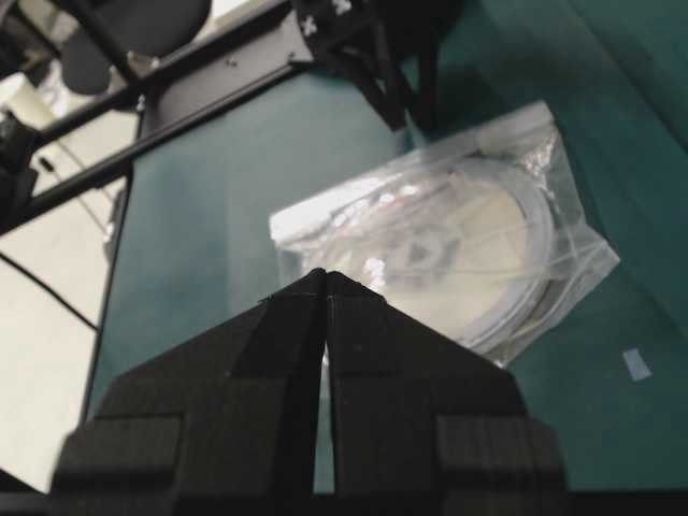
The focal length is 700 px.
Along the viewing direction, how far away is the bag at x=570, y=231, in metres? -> Maybe 0.429 m.
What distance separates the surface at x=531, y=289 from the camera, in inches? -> 16.3 in from the camera.
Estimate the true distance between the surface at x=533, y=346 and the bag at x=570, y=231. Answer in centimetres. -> Somewhere around 8.3 cm.
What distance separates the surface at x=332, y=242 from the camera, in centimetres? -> Somewhere near 52.4 cm.
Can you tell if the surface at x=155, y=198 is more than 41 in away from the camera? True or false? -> False
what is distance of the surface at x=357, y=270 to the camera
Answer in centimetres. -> Depth: 49.2 cm.
